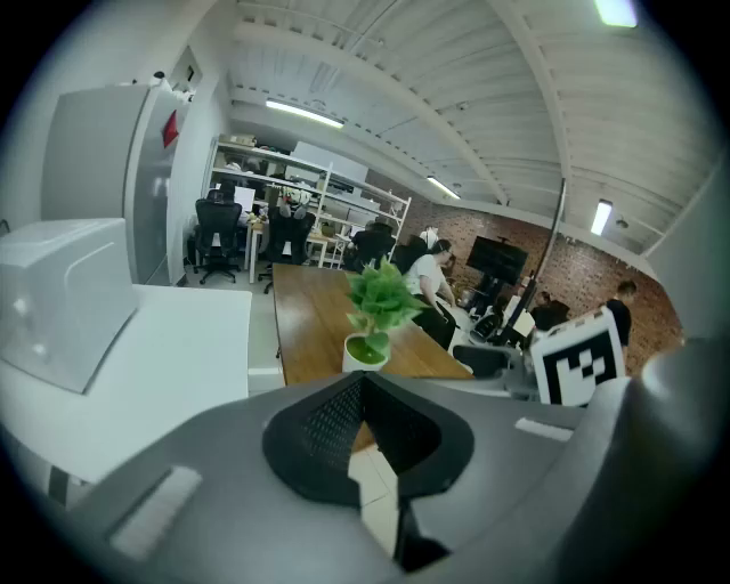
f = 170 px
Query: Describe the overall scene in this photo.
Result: A fisheye view shows an indoor workspace with a white ribbed ceiling, strip lights and a brick wall at the back. A wooden table and a white table stand in front, with office chairs, shelving and a few people further back. Part of the grey and black gripper fills the bottom of the picture.
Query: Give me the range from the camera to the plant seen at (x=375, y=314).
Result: 0.35 m
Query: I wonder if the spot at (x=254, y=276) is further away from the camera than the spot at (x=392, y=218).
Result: no
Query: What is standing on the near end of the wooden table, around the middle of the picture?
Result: A green leafy plant in a white pot
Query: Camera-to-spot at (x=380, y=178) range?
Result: 4.23 m
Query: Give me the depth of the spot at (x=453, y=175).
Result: 3.42 m
